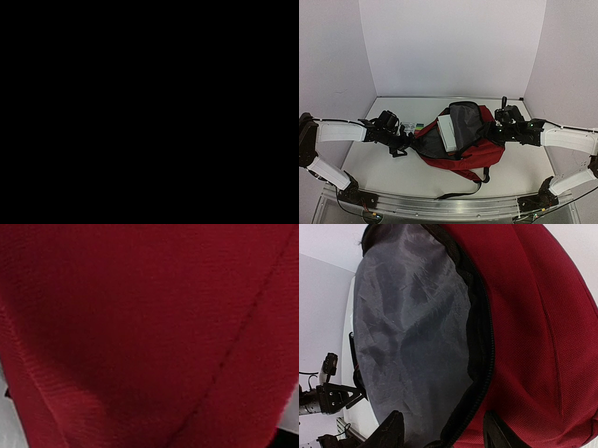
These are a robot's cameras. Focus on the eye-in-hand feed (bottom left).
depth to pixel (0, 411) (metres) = 0.14
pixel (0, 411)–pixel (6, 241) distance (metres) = 0.07
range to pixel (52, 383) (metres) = 0.10
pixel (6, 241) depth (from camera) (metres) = 0.10
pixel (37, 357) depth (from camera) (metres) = 0.10
